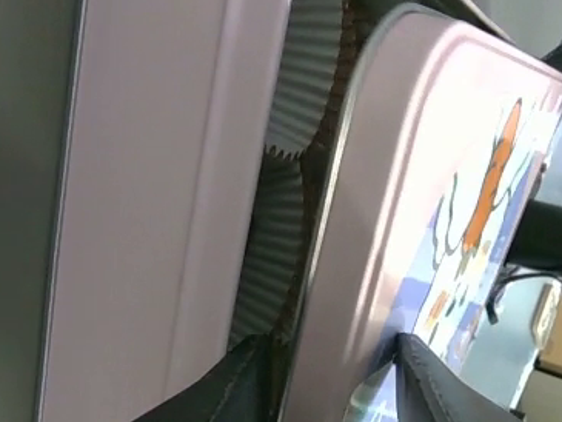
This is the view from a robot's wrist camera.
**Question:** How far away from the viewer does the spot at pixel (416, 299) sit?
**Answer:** Approx. 5.6 inches

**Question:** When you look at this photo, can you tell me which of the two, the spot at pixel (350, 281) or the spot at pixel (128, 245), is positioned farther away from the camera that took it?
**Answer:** The spot at pixel (128, 245)

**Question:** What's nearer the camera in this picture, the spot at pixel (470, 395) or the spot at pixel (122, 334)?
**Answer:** The spot at pixel (470, 395)

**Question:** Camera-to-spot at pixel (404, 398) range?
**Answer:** Approx. 5.0 inches

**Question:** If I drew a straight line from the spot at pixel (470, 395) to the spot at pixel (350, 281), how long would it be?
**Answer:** Approx. 1.2 inches

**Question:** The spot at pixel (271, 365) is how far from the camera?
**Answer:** Approx. 5.3 inches

